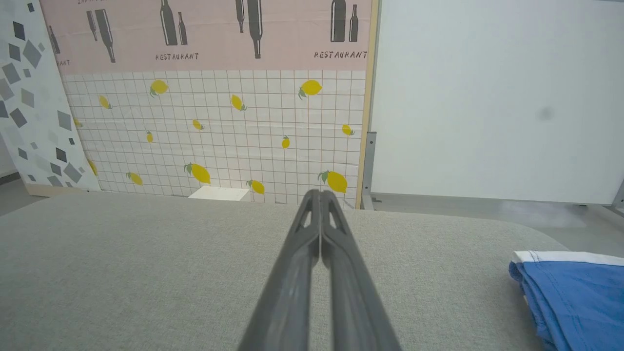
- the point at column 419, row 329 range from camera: 23.2 cm
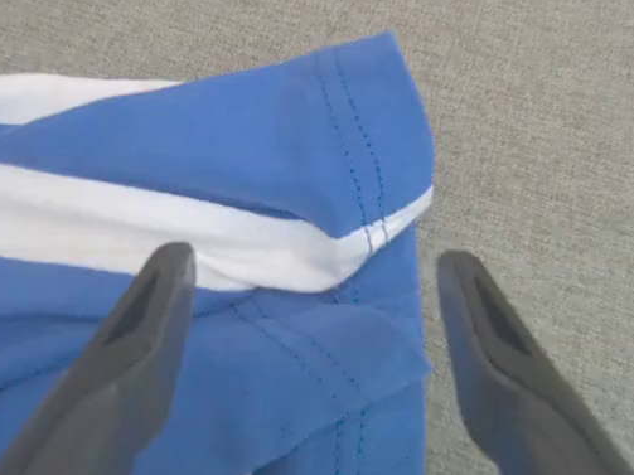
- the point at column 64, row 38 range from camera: 18.0 cm
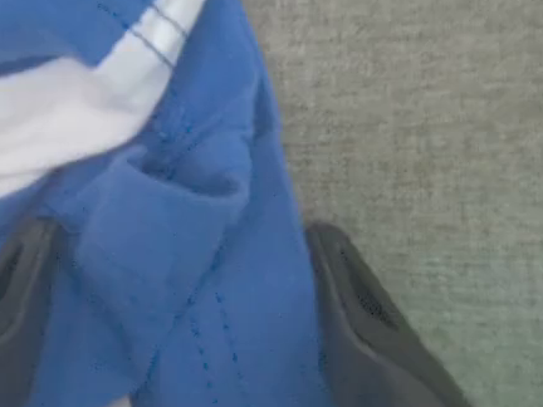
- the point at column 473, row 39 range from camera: 9.9 cm
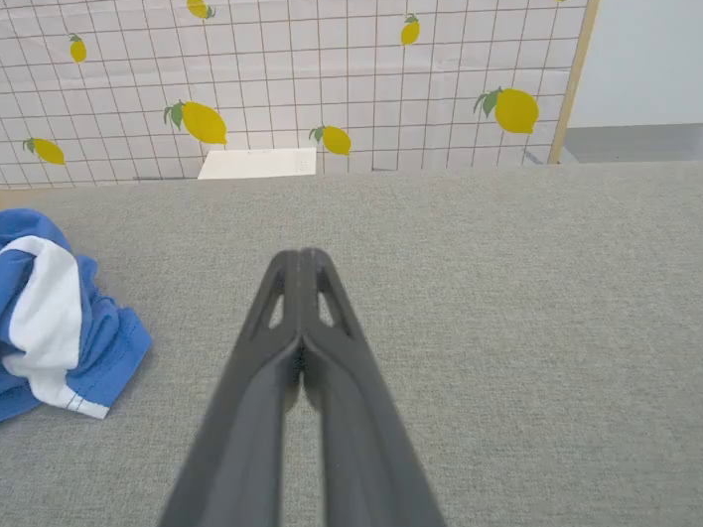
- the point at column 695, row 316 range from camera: 30.3 cm
